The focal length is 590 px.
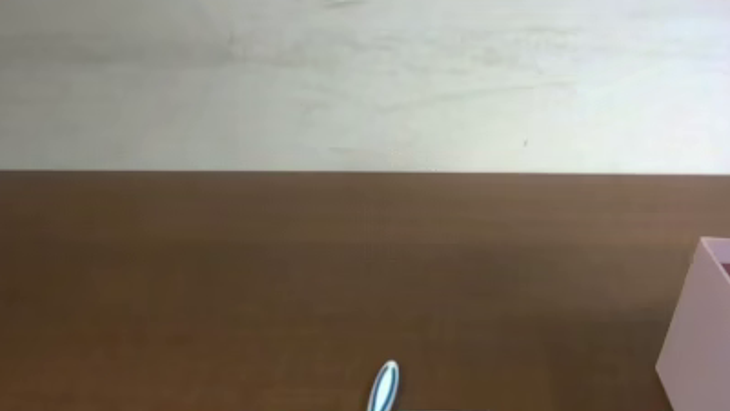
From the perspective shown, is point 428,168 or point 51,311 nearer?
point 51,311

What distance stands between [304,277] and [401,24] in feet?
0.877

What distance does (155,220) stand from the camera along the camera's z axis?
0.536 m

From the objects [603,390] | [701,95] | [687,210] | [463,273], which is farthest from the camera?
[701,95]

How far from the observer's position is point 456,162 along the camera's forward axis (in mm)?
632

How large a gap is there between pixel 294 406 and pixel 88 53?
440 mm

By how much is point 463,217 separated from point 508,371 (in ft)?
0.679

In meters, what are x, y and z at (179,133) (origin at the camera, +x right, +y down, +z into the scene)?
(-0.197, -0.075, 0.625)

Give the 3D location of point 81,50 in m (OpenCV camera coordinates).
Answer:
(-0.283, -0.155, 0.588)

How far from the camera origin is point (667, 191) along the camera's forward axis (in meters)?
0.593

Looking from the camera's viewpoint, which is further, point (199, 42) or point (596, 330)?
point (199, 42)

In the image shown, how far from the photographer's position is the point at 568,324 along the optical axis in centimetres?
40.1

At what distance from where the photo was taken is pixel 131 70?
1.956 ft

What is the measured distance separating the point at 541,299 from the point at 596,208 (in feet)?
0.562

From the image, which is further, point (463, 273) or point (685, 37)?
point (685, 37)

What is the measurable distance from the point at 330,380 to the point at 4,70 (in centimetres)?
49.4

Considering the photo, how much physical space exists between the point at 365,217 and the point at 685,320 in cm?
28.8

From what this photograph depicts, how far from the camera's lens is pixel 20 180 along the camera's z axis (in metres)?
0.618

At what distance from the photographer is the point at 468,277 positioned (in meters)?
0.452

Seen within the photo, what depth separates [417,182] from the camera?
2.007 ft

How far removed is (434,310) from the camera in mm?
415

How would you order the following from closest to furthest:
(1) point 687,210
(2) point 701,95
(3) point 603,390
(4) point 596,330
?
1. (3) point 603,390
2. (4) point 596,330
3. (1) point 687,210
4. (2) point 701,95

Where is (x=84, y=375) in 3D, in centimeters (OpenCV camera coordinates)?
(-17.2, 10.5, 35.1)
